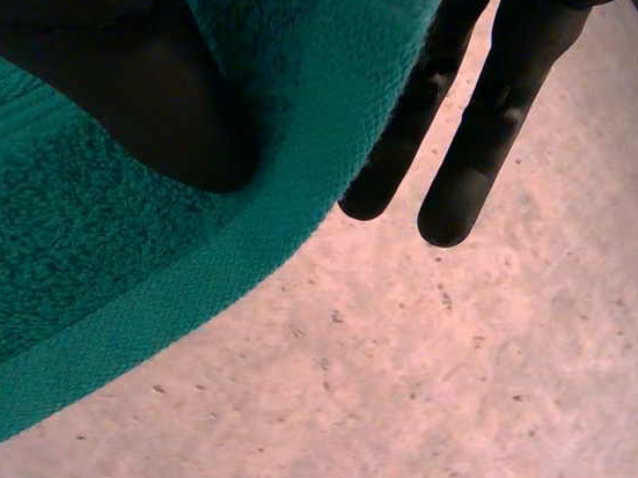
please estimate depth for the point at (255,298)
21 in

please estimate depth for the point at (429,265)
25 in

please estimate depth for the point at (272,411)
20 in

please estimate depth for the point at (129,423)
17 in

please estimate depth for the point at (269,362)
20 in

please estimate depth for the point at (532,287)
28 in

